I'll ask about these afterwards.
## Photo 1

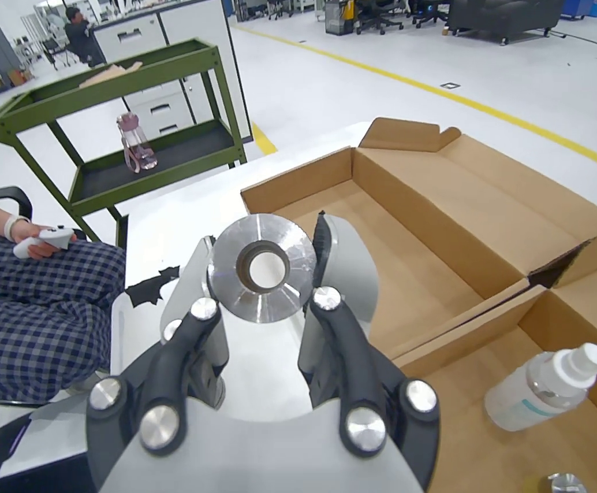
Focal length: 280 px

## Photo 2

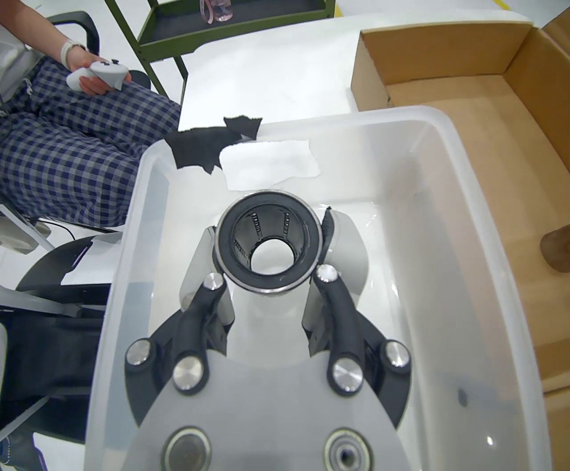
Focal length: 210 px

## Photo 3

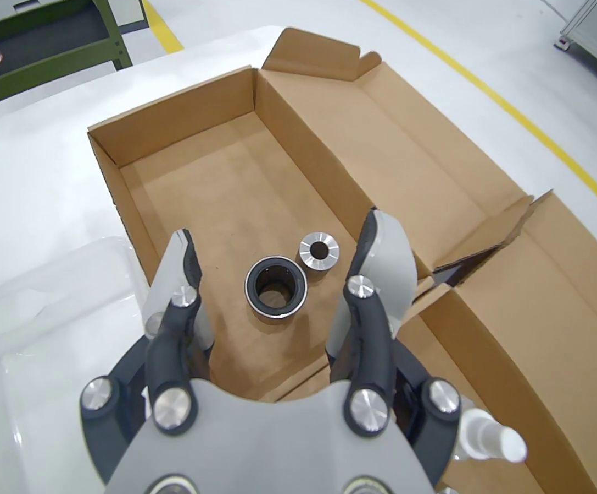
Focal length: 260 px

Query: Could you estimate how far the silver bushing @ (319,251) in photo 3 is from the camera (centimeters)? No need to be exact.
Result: Roughly 26 cm from the viewpoint.
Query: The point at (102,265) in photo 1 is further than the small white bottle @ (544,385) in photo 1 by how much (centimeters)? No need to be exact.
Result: My estimate is 41 cm.
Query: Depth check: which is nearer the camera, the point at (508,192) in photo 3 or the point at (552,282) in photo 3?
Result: That would be the point at (552,282) in photo 3.
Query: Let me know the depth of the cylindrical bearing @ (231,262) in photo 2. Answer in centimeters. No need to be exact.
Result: It's 10 cm away.
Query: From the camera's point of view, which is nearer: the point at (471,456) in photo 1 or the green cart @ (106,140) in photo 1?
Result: The point at (471,456) in photo 1 is closest.
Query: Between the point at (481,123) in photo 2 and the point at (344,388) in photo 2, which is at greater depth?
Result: That would be the point at (481,123) in photo 2.
